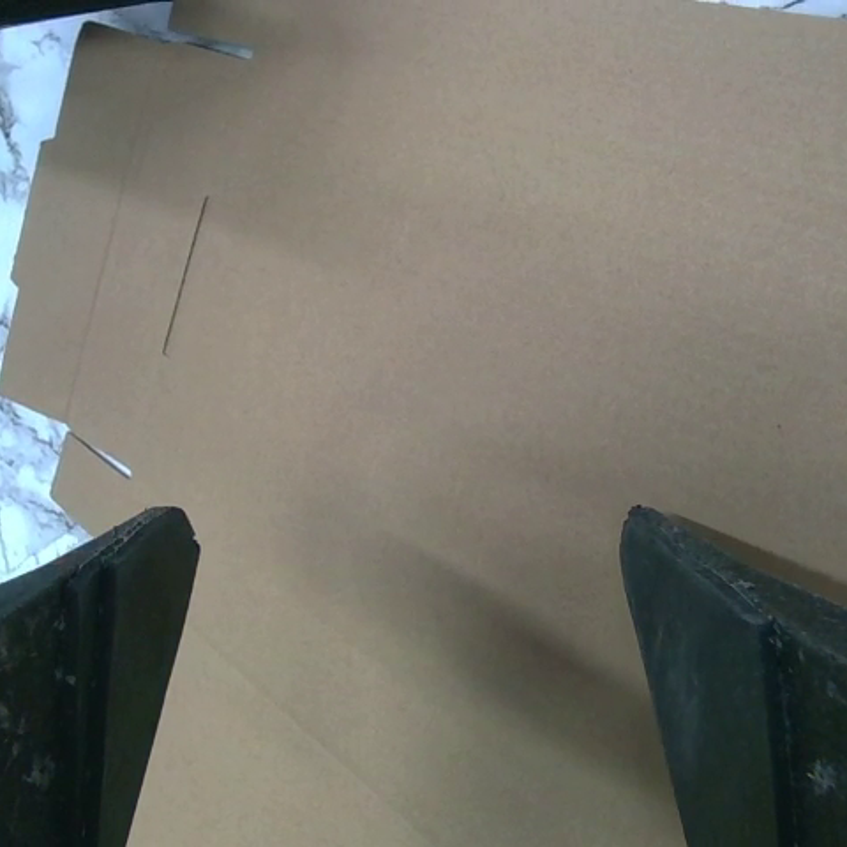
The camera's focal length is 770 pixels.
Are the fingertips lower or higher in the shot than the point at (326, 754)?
higher

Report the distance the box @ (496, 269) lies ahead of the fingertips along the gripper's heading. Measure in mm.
~57 millimetres

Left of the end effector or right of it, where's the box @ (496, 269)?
right

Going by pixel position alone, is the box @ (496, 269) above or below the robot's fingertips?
above

